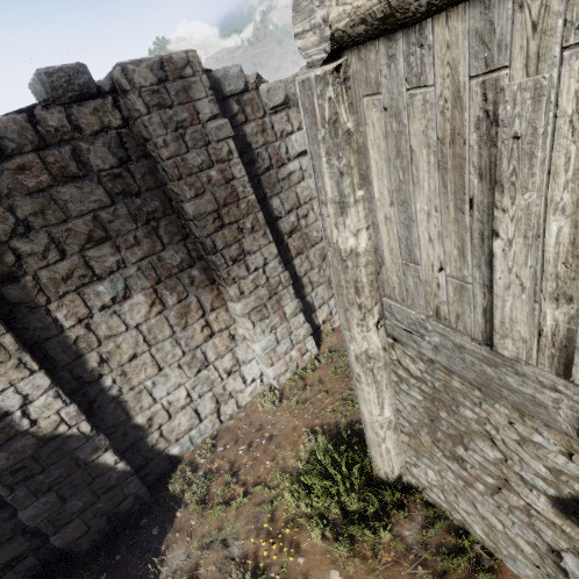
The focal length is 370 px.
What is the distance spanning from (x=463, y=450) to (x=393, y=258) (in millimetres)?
1986

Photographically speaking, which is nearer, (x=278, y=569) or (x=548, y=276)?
(x=548, y=276)

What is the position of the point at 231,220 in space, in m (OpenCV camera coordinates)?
(-1.01, -1.23, 6.81)

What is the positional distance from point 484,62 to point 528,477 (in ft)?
9.51

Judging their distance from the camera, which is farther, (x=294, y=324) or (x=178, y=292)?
(x=294, y=324)

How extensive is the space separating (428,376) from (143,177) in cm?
527

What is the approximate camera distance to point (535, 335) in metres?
2.16

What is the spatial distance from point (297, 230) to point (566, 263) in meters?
6.64

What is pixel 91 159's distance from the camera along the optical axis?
574cm

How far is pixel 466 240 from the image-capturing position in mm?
2387

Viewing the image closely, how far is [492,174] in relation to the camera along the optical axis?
2.05 m

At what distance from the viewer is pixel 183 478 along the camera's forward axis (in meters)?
6.78

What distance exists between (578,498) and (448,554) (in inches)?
90.2

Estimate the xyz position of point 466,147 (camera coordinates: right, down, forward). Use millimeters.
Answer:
(1036, -825, 2121)

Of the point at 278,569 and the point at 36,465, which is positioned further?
the point at 36,465

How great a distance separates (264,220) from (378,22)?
16.7 feet

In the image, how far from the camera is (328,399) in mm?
7031

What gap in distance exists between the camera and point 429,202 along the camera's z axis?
2.56 metres

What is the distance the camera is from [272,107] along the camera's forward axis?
294 inches

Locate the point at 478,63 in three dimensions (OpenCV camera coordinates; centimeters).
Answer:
(97, -115, 187)

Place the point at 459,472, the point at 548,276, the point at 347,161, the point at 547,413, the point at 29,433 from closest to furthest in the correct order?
1. the point at 548,276
2. the point at 547,413
3. the point at 347,161
4. the point at 459,472
5. the point at 29,433

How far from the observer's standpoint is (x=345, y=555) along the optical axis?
443cm

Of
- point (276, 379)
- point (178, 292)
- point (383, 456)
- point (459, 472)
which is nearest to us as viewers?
point (459, 472)
